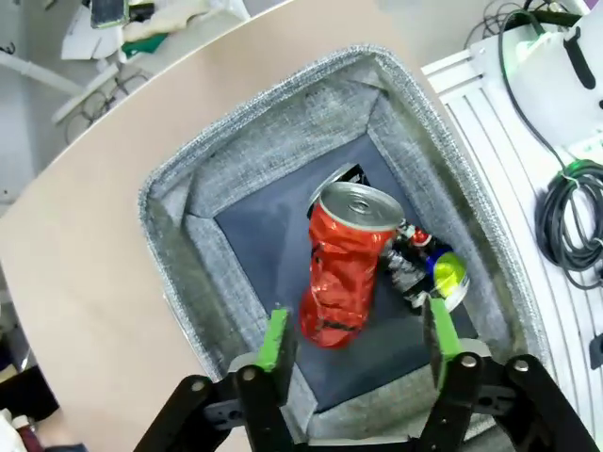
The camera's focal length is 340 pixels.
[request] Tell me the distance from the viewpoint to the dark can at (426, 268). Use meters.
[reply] Approx. 0.237 m
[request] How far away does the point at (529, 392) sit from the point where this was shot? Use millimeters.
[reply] Approx. 76 mm
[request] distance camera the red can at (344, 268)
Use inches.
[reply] Approx. 8.0 in
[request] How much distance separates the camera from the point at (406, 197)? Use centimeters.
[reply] Approx. 27.5 cm
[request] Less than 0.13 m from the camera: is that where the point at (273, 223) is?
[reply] No
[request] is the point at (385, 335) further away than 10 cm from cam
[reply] Yes
